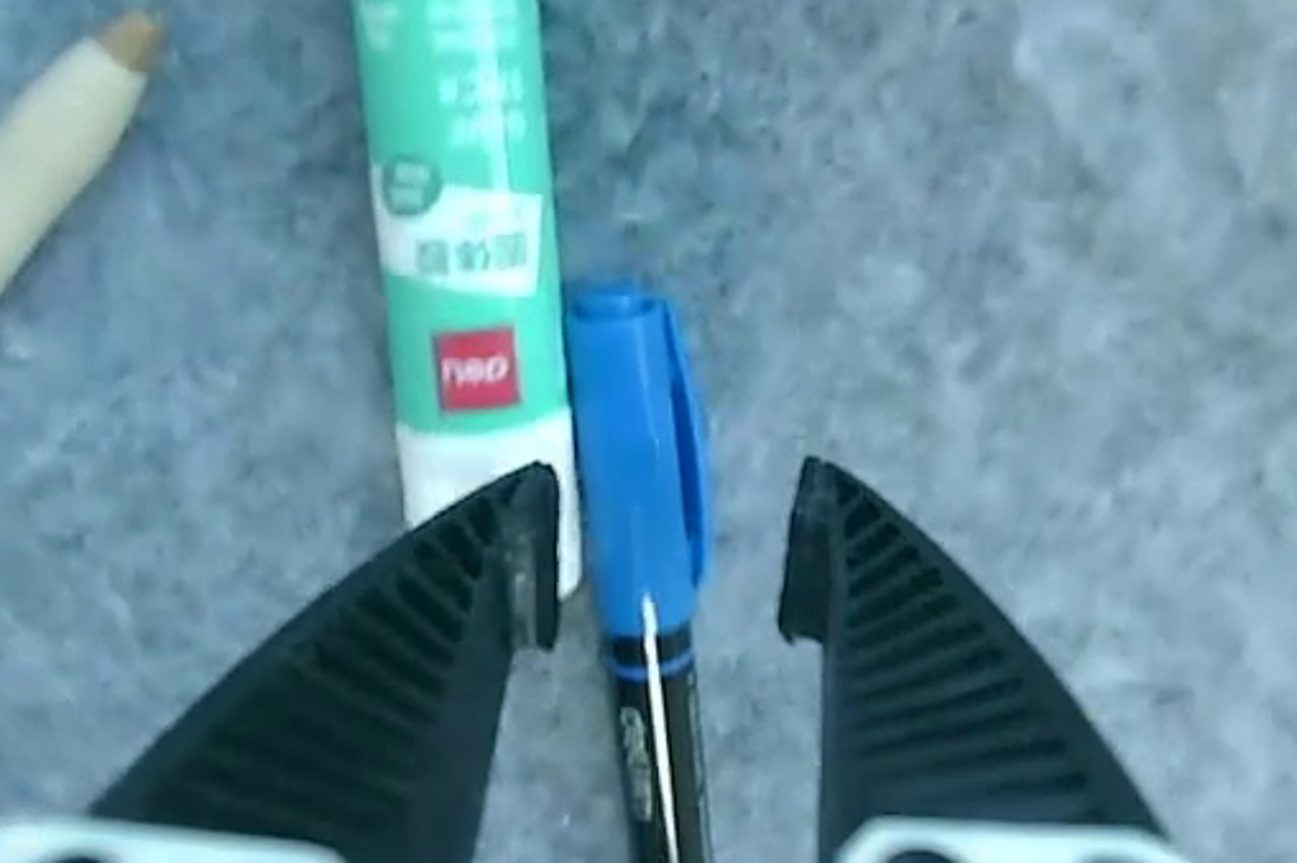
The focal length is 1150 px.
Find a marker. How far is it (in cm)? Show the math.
Pixel: (637, 422)
Endpoints: (596, 594), (700, 582)
Apparent size = sqrt((700 - 596)^2 + (594 - 582)^2) = 105 px
Physical size ≈ 1.2 cm
Depth = focal length * physical size / apparent size = 1150 * 1.2 / 105 = 13.1 cm
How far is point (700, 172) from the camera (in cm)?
13.4
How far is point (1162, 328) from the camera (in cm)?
13.8
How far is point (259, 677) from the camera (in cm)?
9.1
